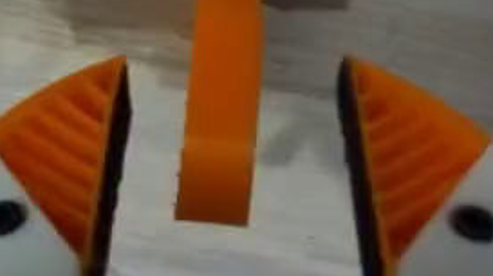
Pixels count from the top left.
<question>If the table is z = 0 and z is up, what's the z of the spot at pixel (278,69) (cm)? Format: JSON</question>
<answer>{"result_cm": 0.0}</answer>
